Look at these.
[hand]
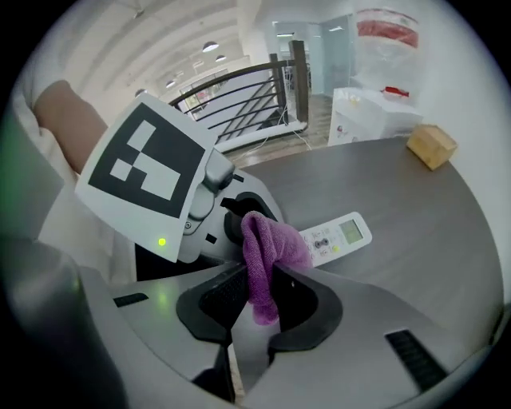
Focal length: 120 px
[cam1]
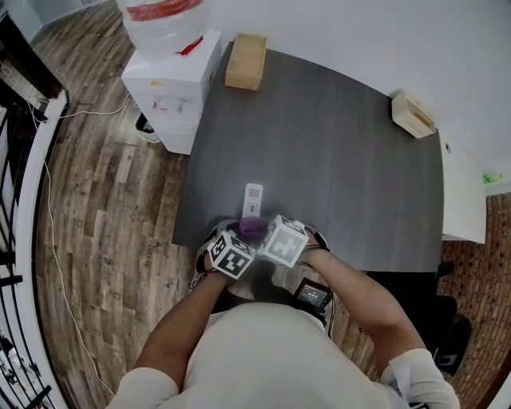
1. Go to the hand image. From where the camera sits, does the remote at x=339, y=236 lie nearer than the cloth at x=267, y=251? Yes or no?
No
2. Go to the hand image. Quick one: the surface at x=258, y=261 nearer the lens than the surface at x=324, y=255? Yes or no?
Yes
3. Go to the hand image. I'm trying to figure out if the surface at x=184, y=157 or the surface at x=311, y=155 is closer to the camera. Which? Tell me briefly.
The surface at x=184, y=157 is the nearer one.
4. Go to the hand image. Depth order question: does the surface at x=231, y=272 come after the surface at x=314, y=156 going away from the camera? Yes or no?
No
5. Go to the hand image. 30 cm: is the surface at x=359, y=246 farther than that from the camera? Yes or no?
No
